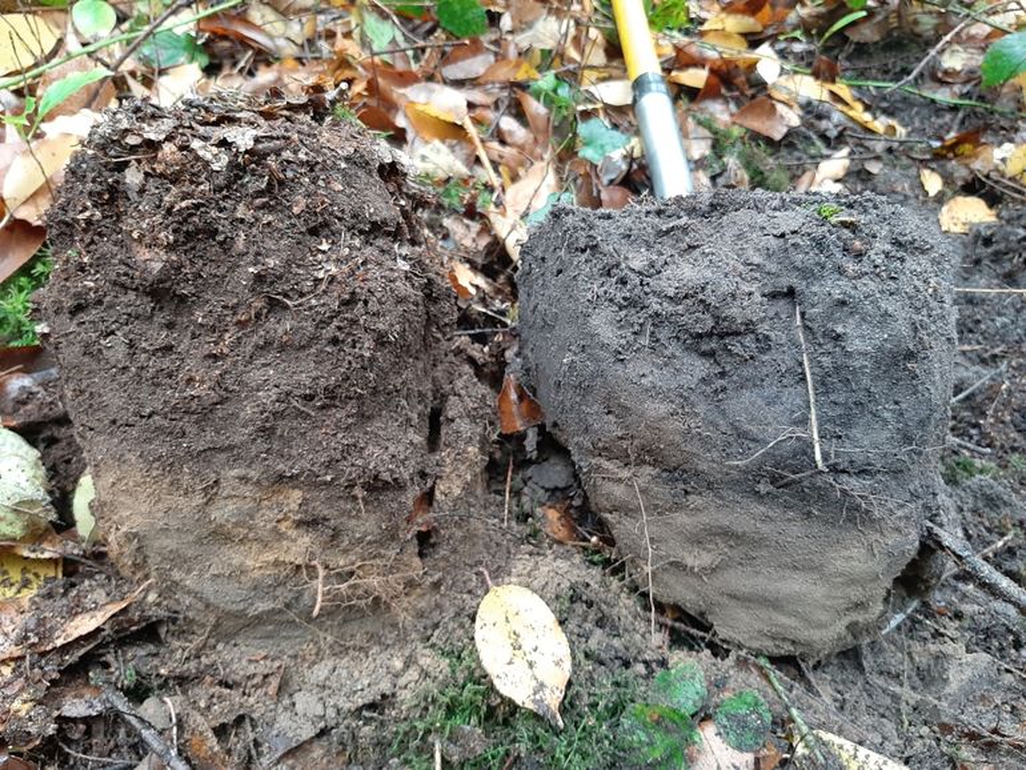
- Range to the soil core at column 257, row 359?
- 434 mm
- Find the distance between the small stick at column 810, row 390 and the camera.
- 446 mm
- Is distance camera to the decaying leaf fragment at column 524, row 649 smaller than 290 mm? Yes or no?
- no
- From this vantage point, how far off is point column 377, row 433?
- 449 mm
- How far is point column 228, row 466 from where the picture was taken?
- 434 mm
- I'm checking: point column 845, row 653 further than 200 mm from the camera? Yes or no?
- yes
